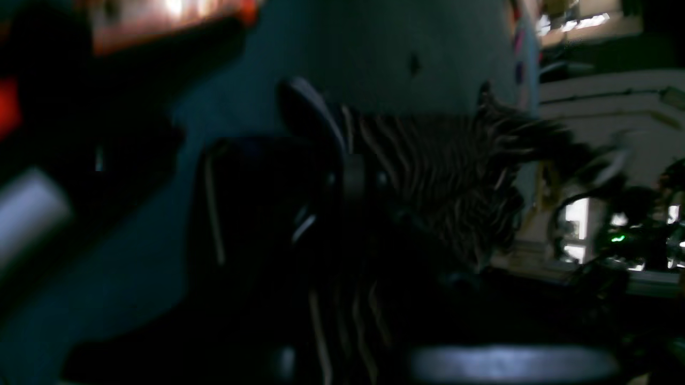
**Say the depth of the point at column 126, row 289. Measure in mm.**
110

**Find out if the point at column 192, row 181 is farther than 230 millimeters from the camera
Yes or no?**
no

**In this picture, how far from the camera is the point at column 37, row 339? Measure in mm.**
91

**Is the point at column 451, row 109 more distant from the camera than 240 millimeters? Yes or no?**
yes

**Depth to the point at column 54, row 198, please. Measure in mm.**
87

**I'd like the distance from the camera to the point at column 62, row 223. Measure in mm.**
90

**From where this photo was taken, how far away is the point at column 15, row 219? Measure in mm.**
80

